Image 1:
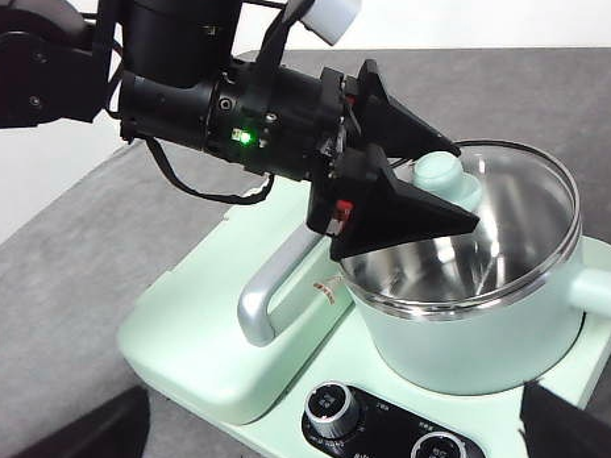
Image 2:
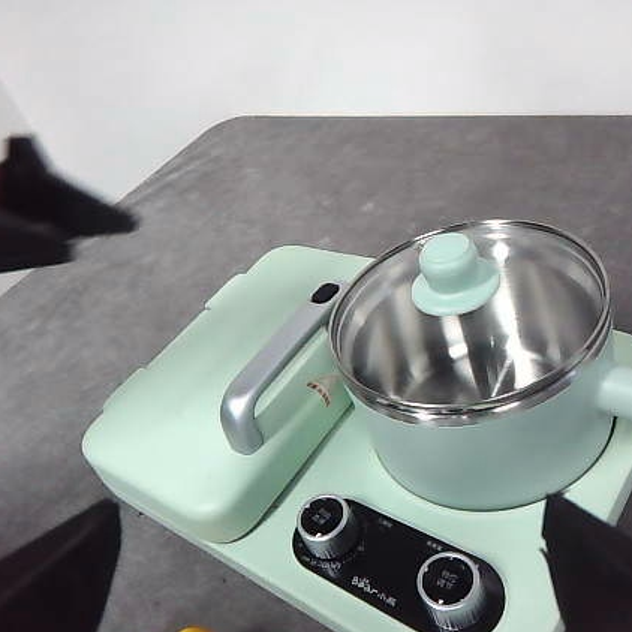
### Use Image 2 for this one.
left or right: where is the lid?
right

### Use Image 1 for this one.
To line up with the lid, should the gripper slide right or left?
right

